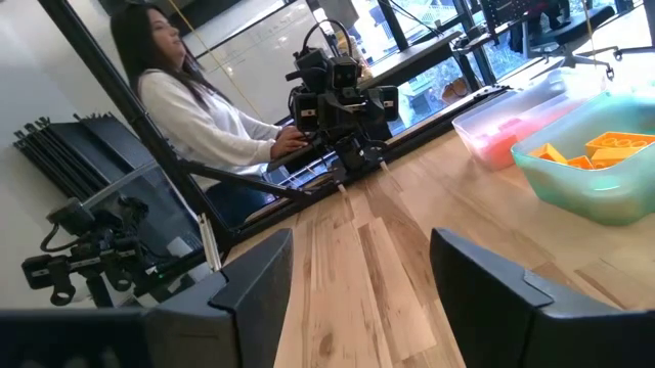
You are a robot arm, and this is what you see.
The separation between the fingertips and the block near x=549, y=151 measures 13.4 inches.
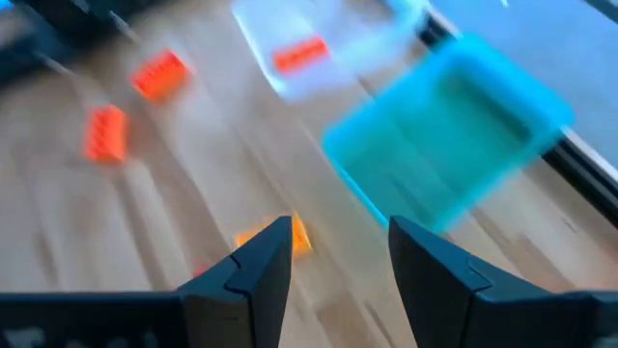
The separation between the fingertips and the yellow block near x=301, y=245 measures 7.8 inches.
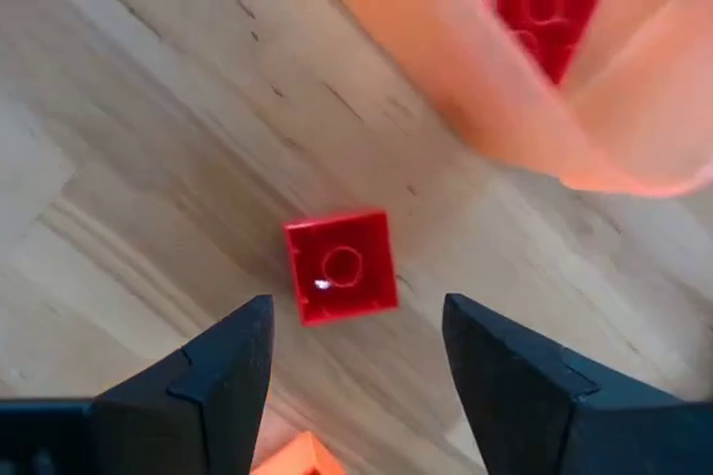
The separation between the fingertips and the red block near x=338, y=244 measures 1.2 inches.
